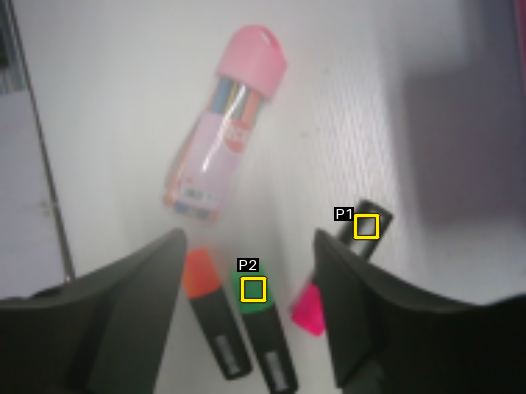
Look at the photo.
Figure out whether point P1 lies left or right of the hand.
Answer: right
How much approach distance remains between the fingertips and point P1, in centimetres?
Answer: around 4.9 centimeters
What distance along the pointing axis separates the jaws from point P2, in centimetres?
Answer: around 1.8 centimeters
